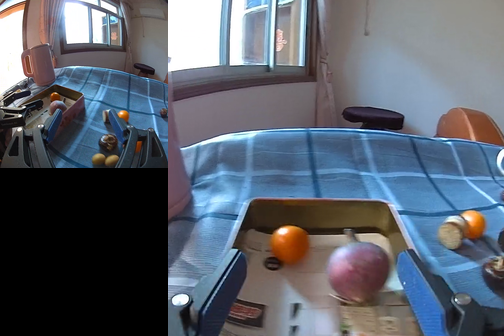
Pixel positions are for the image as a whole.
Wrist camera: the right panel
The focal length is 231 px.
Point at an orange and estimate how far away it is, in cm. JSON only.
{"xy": [288, 244], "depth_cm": 19.7}
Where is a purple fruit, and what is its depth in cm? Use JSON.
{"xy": [358, 276], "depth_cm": 15.8}
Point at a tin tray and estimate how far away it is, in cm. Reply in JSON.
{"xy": [318, 206], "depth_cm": 23.7}
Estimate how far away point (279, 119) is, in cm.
181.9
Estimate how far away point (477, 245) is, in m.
0.24
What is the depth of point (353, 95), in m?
2.43
